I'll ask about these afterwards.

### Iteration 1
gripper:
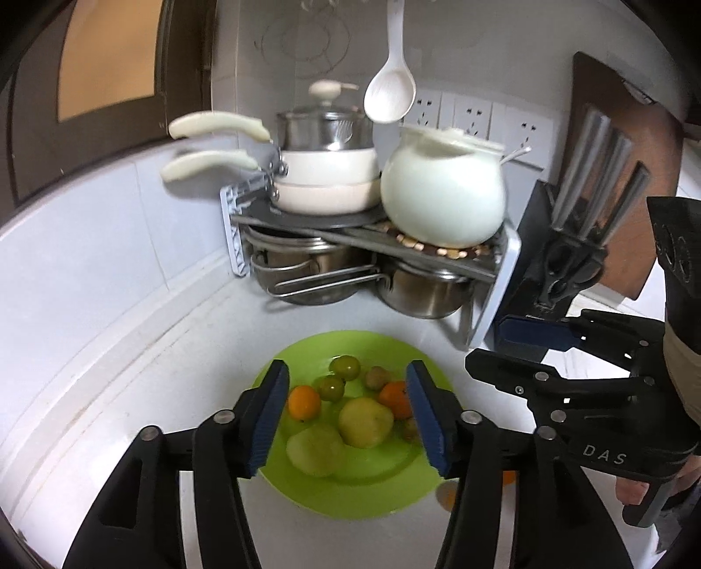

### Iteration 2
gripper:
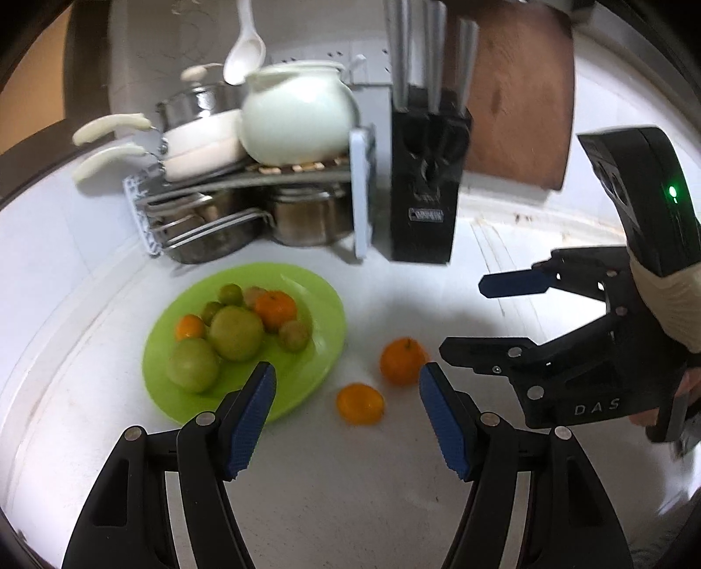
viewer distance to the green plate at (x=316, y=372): 21.3 centimetres
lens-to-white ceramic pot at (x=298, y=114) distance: 23.9 centimetres
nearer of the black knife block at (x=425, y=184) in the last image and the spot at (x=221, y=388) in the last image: the spot at (x=221, y=388) in the last image
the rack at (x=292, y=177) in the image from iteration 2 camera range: 28.5 centimetres
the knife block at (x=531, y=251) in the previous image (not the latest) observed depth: 26.2 centimetres
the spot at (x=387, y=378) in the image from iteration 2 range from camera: 21.1 centimetres
